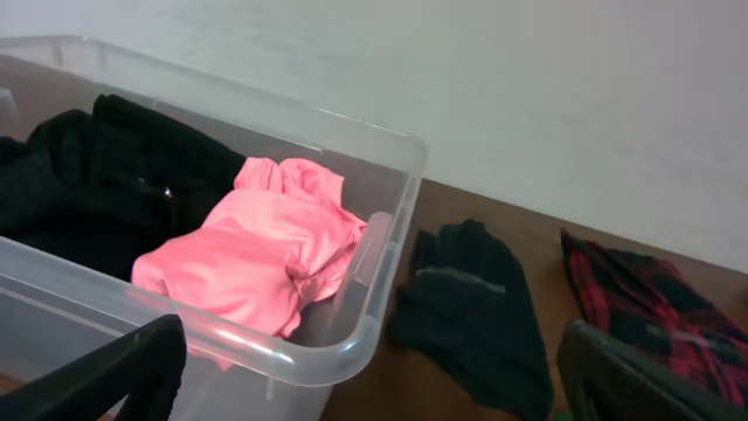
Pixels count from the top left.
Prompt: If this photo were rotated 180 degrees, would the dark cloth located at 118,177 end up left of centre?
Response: no

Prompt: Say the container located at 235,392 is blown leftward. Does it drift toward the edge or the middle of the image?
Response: the edge

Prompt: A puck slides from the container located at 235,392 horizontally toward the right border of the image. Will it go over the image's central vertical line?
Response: yes

